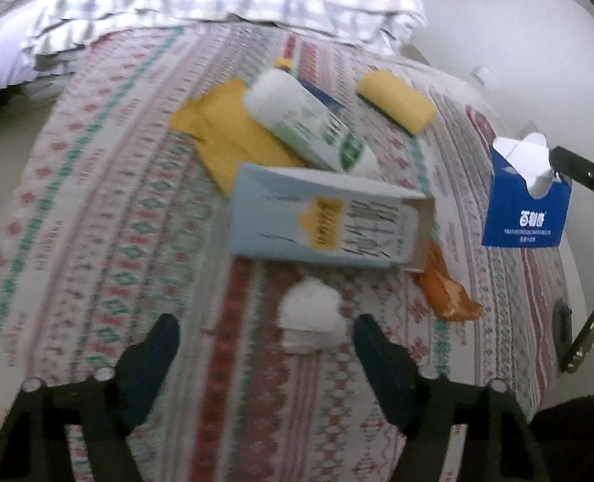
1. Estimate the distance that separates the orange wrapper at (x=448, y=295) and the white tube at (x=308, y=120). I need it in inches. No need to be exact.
approximately 6 inches
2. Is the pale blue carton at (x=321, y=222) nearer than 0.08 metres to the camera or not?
no
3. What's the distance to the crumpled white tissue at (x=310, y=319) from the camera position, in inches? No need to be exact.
approximately 5 inches
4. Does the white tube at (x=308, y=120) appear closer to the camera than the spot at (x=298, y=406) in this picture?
no
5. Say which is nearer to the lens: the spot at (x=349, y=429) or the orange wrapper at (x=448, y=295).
the spot at (x=349, y=429)
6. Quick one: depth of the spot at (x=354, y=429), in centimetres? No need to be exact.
approximately 13 centimetres
